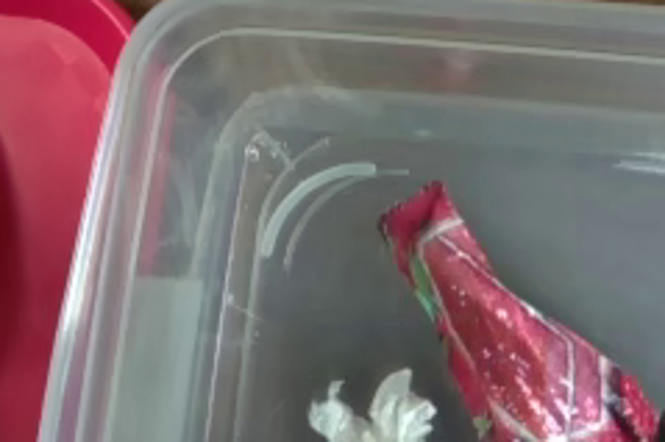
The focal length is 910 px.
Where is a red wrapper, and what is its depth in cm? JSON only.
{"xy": [563, 410], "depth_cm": 21.3}
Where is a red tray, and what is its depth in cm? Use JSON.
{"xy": [1, 26], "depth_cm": 26.6}
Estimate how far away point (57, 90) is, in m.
0.261
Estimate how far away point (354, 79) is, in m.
0.183
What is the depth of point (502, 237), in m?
0.237
